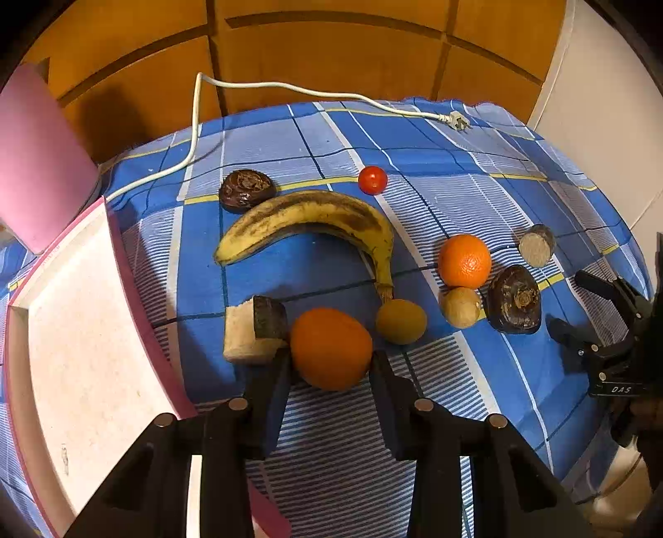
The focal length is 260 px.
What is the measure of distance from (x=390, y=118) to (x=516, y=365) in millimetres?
341

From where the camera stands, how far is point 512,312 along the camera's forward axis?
13.6 centimetres

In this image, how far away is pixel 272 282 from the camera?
0.520 feet

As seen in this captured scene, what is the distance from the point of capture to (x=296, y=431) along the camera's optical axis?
0.371 feet

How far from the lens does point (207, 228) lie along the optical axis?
6.93 inches

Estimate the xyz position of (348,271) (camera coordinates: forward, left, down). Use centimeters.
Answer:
(16.8, -1.2, -1.1)

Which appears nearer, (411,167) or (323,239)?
(323,239)

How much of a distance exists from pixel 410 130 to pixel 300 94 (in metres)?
0.179

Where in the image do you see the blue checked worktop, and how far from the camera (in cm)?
(456,166), 24.9 cm

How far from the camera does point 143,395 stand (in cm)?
11.0

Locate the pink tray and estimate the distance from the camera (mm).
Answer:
(137, 290), 141 mm

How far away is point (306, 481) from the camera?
3.89 inches

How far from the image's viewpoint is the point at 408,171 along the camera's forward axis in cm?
23.1

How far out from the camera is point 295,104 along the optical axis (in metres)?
0.300

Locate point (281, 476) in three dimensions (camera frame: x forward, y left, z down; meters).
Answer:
(0.099, 0.023, 0.093)

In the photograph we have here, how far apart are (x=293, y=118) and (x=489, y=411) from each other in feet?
1.212

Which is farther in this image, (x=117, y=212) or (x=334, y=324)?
(x=117, y=212)

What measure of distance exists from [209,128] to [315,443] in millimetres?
375

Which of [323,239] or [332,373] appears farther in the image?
[323,239]
